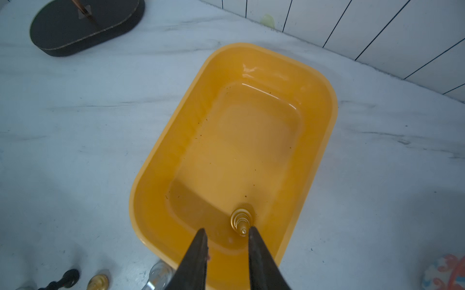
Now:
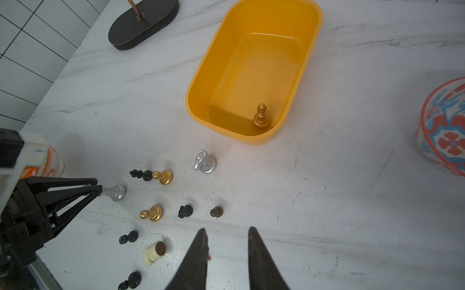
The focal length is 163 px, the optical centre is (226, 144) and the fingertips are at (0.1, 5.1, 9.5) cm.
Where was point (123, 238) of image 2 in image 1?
out of view
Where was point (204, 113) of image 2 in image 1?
[163, 194]
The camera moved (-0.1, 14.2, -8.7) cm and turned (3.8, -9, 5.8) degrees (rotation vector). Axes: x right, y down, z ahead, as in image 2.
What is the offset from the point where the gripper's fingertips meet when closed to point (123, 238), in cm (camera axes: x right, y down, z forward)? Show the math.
In image 1: out of view, so can't triangulate
Depth by eye ≈ 27.0 cm
Right of the camera ≈ -17.0 cm
Down from the camera ≈ 14.5 cm
Offset = (right, down, depth) - fingertips = (-17.0, 14.5, 27.0) - (0.1, 5.1, 9.5) = (-17.1, 9.4, 17.5) cm
If I closed now, would that point be between the fingertips? no
